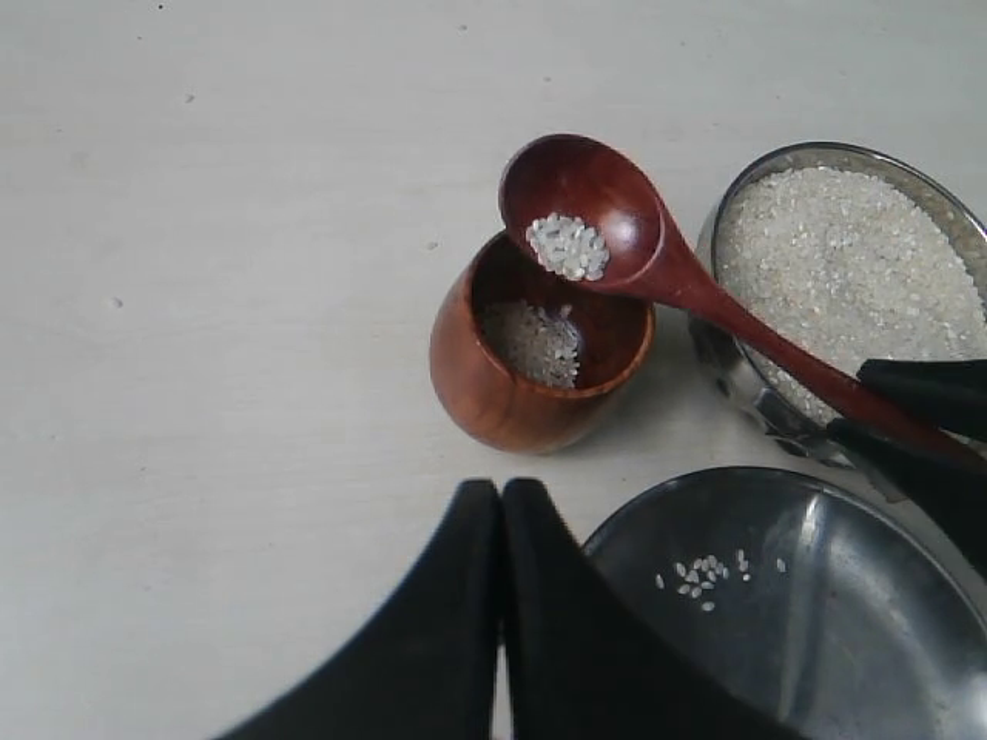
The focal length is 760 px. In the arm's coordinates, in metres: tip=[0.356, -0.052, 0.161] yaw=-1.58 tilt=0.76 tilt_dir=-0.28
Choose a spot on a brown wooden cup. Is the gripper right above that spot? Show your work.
Brown wooden cup: pixel (534, 349)
Spot straight below the gripper: (375, 588)
Error right in the image ≈ 0.054 m
Error up in the image ≈ 0.090 m
Image right, in the arm's axes = (cos(yaw), sin(yaw)) = (cos(-1.58), sin(-1.58)) = (-0.009, -1.000)
Image up, in the arm's axes = (-sin(yaw), cos(yaw)) = (1.000, -0.009)
Move = error right * image right + error up * image up = 0.054 * (-0.009, -1.000) + 0.090 * (1.000, -0.009) = (0.090, -0.055) m
New position = tip + move = (0.356, -0.052) + (0.090, -0.055) = (0.446, -0.107) m
Distance to move = sqrt(0.090^2 + (-0.055)^2) = 0.105 m
Lined up (within 0.02 m)? 0.105 >= 0.02, so no
